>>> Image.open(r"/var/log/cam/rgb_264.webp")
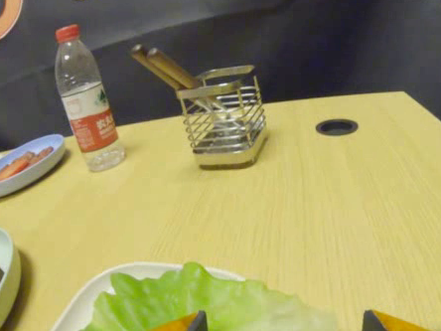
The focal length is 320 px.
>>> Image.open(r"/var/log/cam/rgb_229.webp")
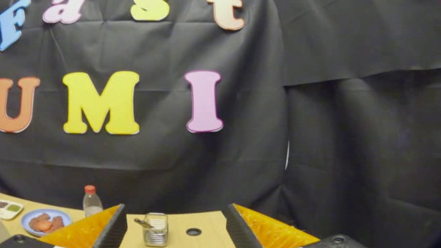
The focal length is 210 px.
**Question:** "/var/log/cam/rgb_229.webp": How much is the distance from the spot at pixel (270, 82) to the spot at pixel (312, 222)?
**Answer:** Around 770 mm, point to point.

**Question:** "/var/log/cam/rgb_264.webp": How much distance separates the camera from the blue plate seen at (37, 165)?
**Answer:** 464 mm from the camera.

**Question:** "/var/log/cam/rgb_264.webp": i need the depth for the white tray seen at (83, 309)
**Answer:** The depth is 195 mm.

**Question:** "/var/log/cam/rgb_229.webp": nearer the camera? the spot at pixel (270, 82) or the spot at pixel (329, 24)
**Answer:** It's the spot at pixel (329, 24).

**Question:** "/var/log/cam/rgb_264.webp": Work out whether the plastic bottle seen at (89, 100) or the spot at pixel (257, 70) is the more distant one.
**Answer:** The spot at pixel (257, 70) sits farther back.

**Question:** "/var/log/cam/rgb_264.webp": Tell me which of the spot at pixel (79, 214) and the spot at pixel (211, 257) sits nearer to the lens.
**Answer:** The spot at pixel (211, 257) is the nearer one.

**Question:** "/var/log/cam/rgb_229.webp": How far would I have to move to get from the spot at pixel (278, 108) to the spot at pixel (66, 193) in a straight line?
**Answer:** Best guess: 1118 mm.

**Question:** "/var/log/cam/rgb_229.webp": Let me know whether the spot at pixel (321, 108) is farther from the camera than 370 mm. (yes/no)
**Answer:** yes

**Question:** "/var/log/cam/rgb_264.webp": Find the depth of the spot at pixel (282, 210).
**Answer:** 267 mm.

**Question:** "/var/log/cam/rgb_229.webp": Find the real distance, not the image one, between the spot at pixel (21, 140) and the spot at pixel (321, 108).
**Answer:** Around 1354 mm, point to point.

